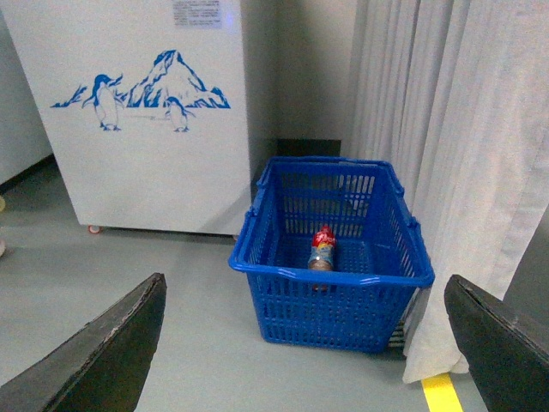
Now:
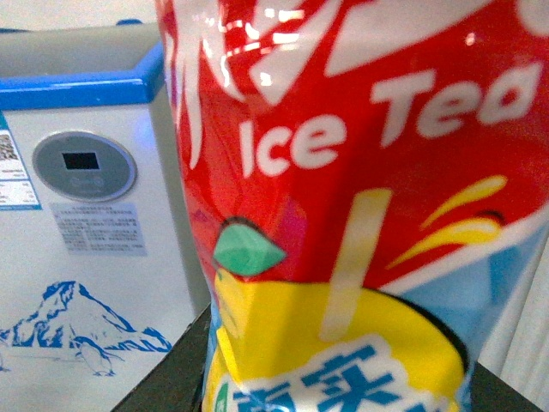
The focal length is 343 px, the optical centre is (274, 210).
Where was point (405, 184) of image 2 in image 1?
out of view
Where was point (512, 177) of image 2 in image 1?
out of view
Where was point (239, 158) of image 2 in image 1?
out of view
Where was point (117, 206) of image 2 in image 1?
out of view
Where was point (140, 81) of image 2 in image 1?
out of view
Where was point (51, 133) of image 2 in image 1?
out of view
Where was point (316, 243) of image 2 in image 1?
out of view
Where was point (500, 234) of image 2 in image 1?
out of view
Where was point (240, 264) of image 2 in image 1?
out of view
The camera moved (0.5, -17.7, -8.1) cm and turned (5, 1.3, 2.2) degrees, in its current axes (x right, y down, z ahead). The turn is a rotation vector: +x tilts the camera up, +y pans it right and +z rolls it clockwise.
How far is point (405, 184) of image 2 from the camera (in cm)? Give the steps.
Same point in image 1: out of view, so can't triangulate
Estimated depth ≈ 6.0 cm
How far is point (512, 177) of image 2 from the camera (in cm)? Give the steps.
Same point in image 1: out of view, so can't triangulate
Estimated depth ≈ 6.0 cm
